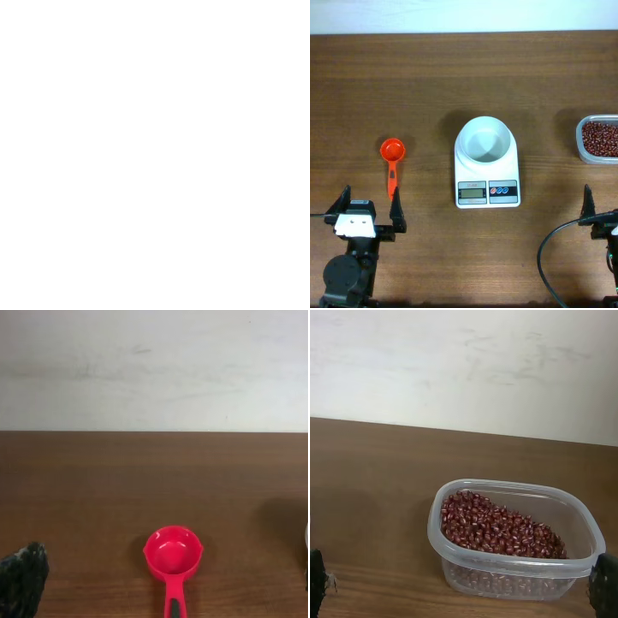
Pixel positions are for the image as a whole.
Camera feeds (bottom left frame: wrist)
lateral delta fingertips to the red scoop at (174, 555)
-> Left by 0.8 centimetres.
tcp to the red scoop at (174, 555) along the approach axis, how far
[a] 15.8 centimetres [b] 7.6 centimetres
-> [a]
